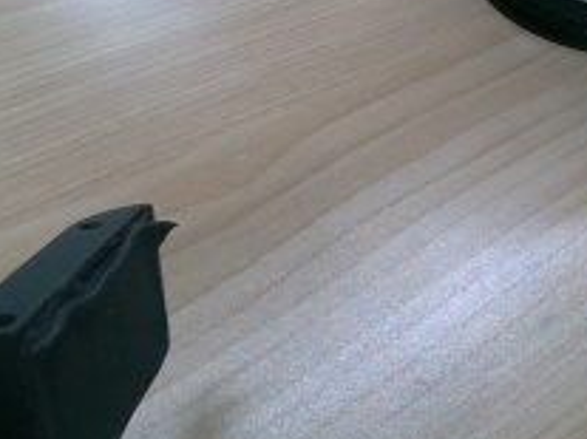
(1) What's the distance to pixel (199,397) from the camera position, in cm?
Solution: 12.6
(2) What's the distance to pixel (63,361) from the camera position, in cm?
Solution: 7.3
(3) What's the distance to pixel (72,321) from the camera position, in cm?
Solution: 7.5
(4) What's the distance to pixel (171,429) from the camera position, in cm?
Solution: 12.3
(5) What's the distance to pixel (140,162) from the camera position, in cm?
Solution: 16.1
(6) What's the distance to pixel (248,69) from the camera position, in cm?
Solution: 17.9
